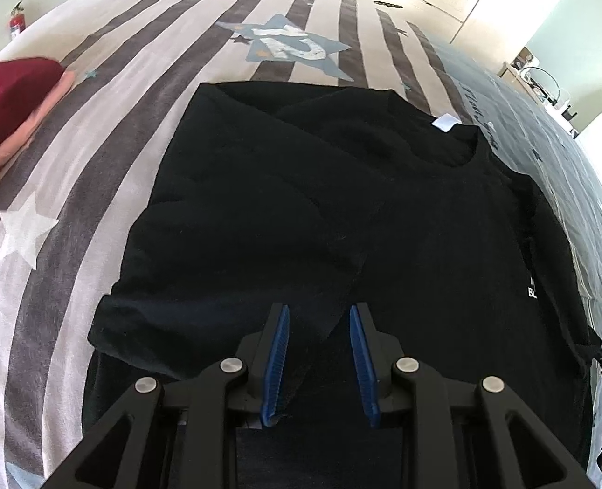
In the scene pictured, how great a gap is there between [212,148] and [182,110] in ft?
0.232

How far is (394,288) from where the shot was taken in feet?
0.634

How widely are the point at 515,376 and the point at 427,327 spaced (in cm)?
12.4

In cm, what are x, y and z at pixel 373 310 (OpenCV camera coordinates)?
(4.8, 4.4, 18.2)

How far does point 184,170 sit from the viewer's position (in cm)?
19.0

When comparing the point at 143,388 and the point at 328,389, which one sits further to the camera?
the point at 328,389

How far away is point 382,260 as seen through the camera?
19.9 cm

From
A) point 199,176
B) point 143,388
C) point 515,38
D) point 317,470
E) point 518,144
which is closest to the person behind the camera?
point 143,388

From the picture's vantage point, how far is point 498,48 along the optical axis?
0.992 metres

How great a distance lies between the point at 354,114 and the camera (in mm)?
267

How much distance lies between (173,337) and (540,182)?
0.604 metres

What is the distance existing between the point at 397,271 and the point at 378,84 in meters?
0.285

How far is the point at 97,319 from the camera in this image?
4.97 inches

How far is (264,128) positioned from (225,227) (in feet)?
0.338

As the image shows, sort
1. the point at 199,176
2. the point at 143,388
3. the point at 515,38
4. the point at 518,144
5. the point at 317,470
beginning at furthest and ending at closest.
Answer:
the point at 515,38 → the point at 518,144 → the point at 199,176 → the point at 317,470 → the point at 143,388

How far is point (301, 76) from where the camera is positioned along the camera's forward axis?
0.991ft

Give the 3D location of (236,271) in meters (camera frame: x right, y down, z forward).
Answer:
(-0.038, 0.016, 0.166)

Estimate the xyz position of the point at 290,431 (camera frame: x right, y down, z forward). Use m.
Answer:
(-0.007, 0.105, 0.134)

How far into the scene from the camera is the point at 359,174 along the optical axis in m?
0.229

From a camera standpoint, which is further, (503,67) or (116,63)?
(503,67)

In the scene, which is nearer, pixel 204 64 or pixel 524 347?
pixel 524 347

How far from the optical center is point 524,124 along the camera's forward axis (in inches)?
20.02

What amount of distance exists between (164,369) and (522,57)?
188.8 cm
